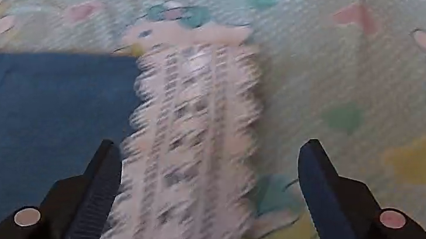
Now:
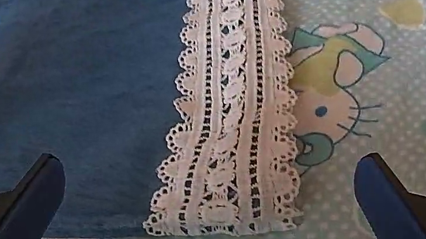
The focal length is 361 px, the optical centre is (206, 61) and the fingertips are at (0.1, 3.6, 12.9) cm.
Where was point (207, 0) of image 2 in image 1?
[156, 122]
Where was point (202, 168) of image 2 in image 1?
out of view
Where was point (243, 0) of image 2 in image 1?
[201, 137]
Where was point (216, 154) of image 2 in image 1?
out of view
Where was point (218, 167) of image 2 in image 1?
out of view
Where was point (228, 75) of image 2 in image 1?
out of view
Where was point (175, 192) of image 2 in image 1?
out of view
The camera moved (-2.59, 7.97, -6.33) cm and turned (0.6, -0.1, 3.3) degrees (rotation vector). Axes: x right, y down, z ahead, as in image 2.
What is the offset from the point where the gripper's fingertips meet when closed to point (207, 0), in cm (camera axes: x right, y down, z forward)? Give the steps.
In image 1: (156, 122)
Lens distortion: small
With the camera's turn undone = (156, 122) rotated by (-0.6, 0.1, -3.3) degrees = (160, 129)
Parallax in y = 129 − 0 = 129 px
Pixels from centre = 129 − 61 = 68 px
Depth = (focal length × move down − pixels from centre × move ahead) / parallax = (361 × 7.97 − 68 × (-6.33)) / 129 = (2877.17 − (-430.44)) / 129 = 3307.61 / 129 = 25.6 cm
Right of the camera = (x − centre x) × depth / focal length = (207 − 206) × 25.6 / 361 = 0.1 cm
Down from the camera = (y − centre y) × depth / focal length = (0 − 61) × 25.6 / 361 = -4.3 cm
From the fingertips = (right, down, depth) − fingertips = (0.1, -4.3, 25.6) − (0.1, 3.6, 12.9) = (0.0, -7.9, 12.7) cm
Would the fingertips close on that exact spot? no
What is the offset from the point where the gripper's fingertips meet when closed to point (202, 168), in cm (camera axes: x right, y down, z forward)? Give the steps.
In image 1: out of view, so can't triangulate
Depth by eye ≈ 16.4 cm
Right of the camera = (x − centre x) × depth / focal length = (202 − 206) × 16.4 / 361 = -0.2 cm
Down from the camera = (y − centre y) × depth / focal length = (168 − 61) × 16.4 / 361 = 4.9 cm
From the fingertips = (right, down, depth) − fingertips = (-0.2, 4.9, 16.4) − (0.1, 3.6, 12.9) = (-0.3, 1.3, 3.5) cm
Would the fingertips close on that exact spot? no
